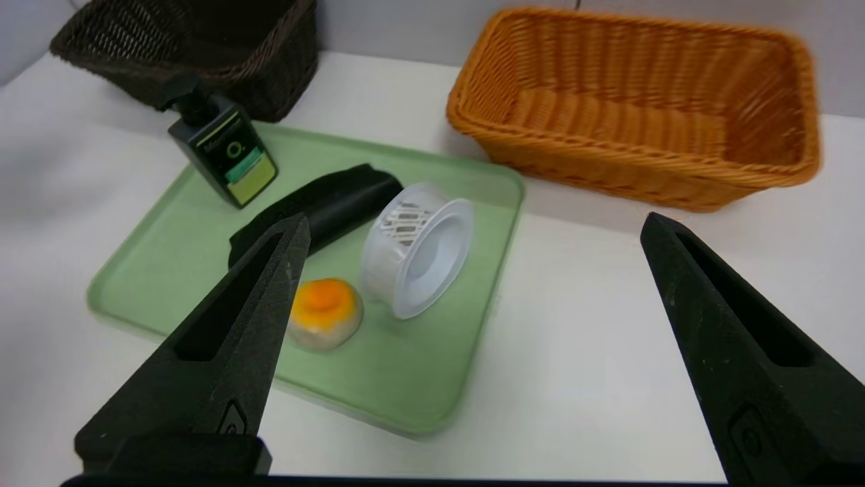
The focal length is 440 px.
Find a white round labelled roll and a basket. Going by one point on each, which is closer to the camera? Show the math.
White round labelled roll: pixel (419, 239), depth ≈ 30.5 cm
Basket: pixel (653, 110), depth ≈ 46.9 cm
Comparison: 30.5 < 46.9
Closer: white round labelled roll
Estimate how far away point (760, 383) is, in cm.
7.1
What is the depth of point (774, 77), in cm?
39.3
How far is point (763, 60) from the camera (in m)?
0.41
